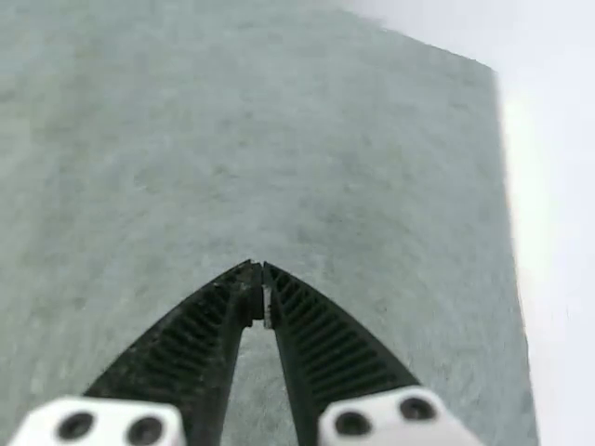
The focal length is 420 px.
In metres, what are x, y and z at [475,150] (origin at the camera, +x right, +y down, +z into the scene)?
(0.168, -0.060, 0.389)

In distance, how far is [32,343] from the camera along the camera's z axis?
231 mm

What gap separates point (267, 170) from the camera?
1.007 ft

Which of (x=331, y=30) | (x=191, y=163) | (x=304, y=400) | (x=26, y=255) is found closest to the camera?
(x=304, y=400)

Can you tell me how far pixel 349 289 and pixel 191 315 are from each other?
0.216m

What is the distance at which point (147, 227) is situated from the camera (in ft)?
0.876

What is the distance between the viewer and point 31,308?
23.4 cm

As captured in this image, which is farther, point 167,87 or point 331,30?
point 331,30

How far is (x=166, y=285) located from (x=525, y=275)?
30.9 cm

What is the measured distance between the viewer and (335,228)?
12.44 inches

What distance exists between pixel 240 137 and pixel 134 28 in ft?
0.334

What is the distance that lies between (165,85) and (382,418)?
0.885 feet

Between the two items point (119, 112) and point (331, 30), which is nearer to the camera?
point (119, 112)

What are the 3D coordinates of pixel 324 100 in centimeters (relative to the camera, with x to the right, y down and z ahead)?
(2.6, -9.2, 33.5)

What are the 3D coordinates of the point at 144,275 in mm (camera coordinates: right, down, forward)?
(-91, 36, 260)

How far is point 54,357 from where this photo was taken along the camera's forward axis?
0.765 ft

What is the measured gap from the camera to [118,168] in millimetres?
267

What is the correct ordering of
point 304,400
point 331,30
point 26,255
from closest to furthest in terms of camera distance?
1. point 304,400
2. point 26,255
3. point 331,30

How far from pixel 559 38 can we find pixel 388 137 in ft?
0.750

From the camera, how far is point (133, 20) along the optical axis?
0.291m

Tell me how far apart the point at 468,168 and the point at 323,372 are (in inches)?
13.25

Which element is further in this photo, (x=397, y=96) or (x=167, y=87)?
(x=397, y=96)

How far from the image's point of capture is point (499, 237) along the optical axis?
37.8 cm
